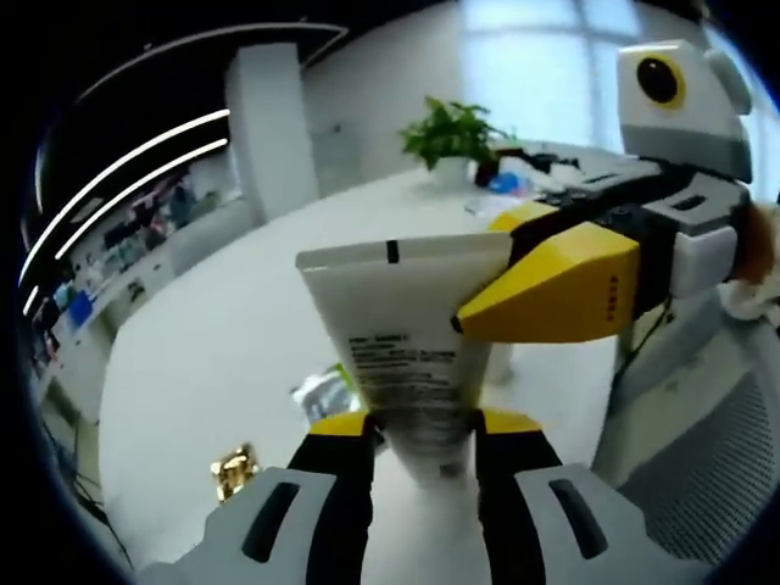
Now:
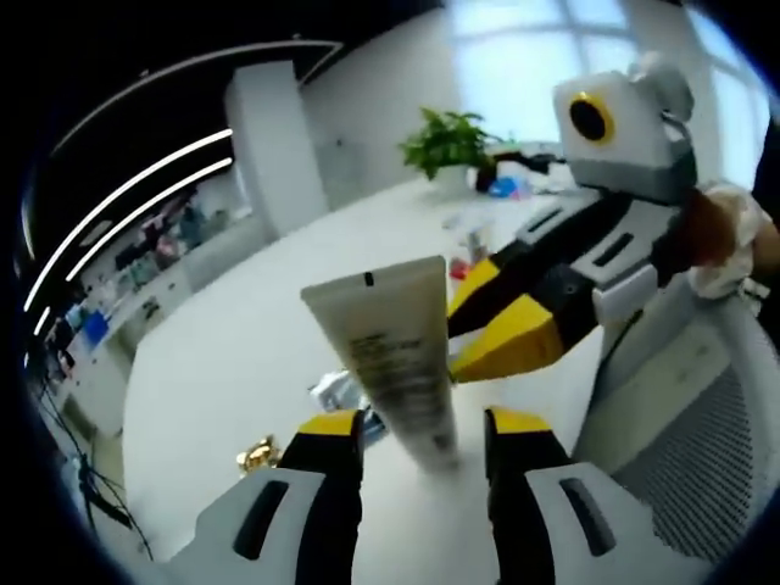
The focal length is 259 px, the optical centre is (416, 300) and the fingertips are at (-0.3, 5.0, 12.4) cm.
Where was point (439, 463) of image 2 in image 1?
[443, 485]
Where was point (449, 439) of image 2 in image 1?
[460, 466]
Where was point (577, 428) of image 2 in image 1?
[592, 446]
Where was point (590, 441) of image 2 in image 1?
[602, 459]
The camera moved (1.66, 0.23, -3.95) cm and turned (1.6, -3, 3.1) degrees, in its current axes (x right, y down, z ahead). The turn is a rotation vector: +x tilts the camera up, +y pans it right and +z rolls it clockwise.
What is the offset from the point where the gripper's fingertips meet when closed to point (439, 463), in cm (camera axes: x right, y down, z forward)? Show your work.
Match in image 1: (443, 485)
Lens distortion: too large to triangulate
Estimated depth ~ 18.1 cm
Right of the camera ~ 1.9 cm
Down from the camera ~ 13.4 cm
From the fingertips = (right, down, depth) - fingertips = (1.9, 13.4, 18.1) - (-0.3, 5.0, 12.4) = (2.2, 8.4, 5.7) cm
Between the fingers? no
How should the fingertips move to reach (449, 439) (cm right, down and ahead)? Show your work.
Match in image 1: (460, 466)
Lens distortion: too large to triangulate
Estimated depth ~ 16.1 cm
Right of the camera ~ 2.3 cm
Down from the camera ~ 9.7 cm
From the fingertips = (right, down, depth) - fingertips = (2.3, 9.7, 16.1) - (-0.3, 5.0, 12.4) = (2.6, 4.7, 3.7) cm
Between the fingers? no
